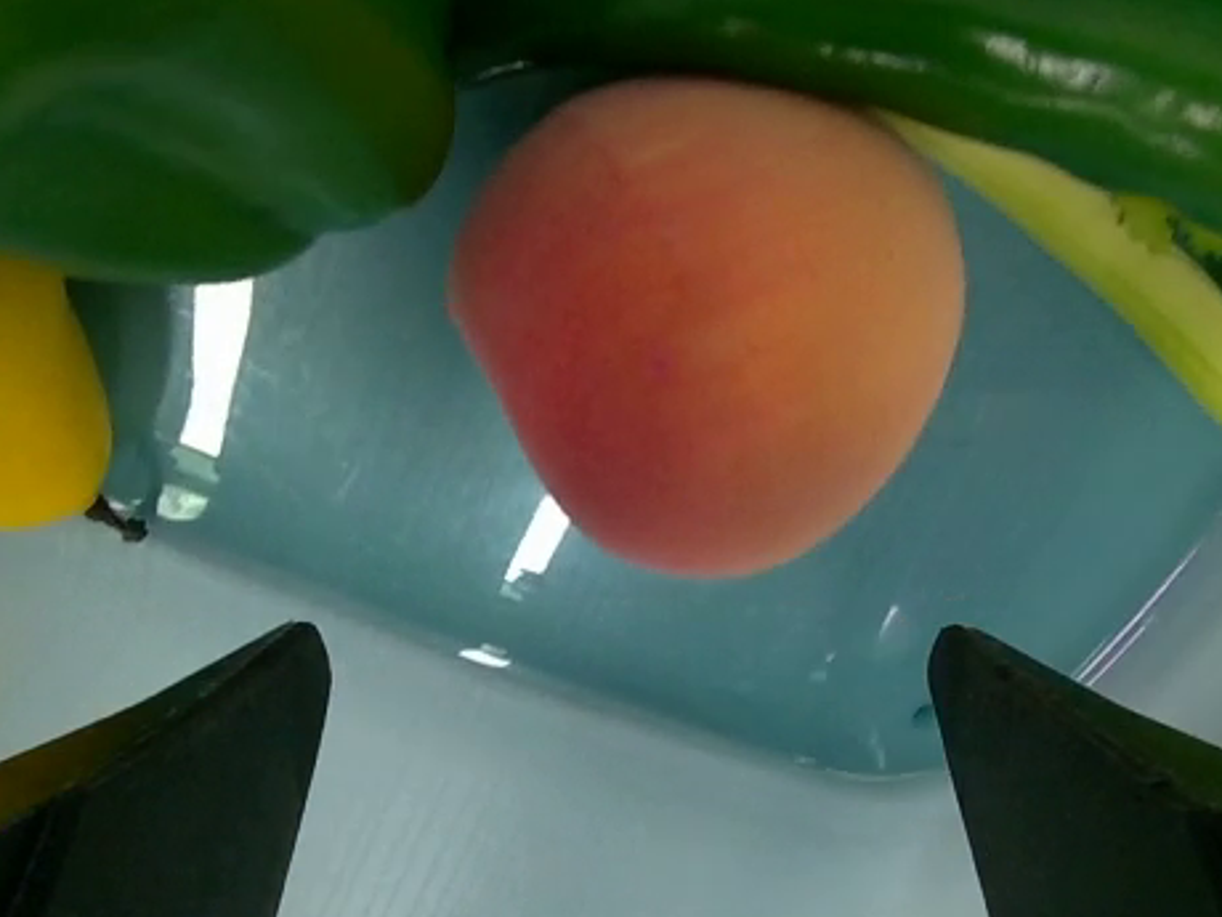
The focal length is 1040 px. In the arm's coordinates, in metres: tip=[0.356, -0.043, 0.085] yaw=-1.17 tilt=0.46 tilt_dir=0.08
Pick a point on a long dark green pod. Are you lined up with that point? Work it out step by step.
Long dark green pod: pixel (992, 38)
Spot straight below the gripper: (586, 467)
Error right in the image ≈ 0.046 m
Error up in the image ≈ 0.081 m
Image right, in the arm's axes = (cos(yaw), sin(yaw)) = (cos(-1.17), sin(-1.17)) = (0.390, -0.921)
Image up, in the arm's axes = (-sin(yaw), cos(yaw)) = (0.921, 0.390)
Move = error right × image right + error up × image up = 0.046 × (0.390, -0.921) + 0.081 × (0.921, 0.390) = (0.093, -0.011) m
Target = tip + move = (0.356, -0.043) + (0.093, -0.011) = (0.449, -0.054) m
Length of the move = √(0.093² + (-0.011)²) = 0.094 m
Lined up (within 0.02 m)? 0.094 ≥ 0.02, so no
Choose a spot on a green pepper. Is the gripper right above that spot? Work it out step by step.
Green pepper: pixel (91, 38)
Spot straight below the gripper: (586, 467)
Error right in the image ≈ -0.054 m
Error up in the image ≈ 0.080 m
Image right, in the arm's axes = (cos(yaw), sin(yaw)) = (cos(-1.17), sin(-1.17)) = (0.390, -0.921)
Image up, in the arm's axes = (-sin(yaw), cos(yaw)) = (0.921, 0.390)
Move = error right × image right + error up × image up = -0.054 × (0.390, -0.921) + 0.080 × (0.921, 0.390) = (0.053, 0.081) m
Target = tip + move = (0.356, -0.043) + (0.053, 0.081) = (0.409, 0.038) m
Length of the move = √(0.053² + 0.081²) = 0.097 m
Lined up (within 0.02 m)? 0.097 ≥ 0.02, so no
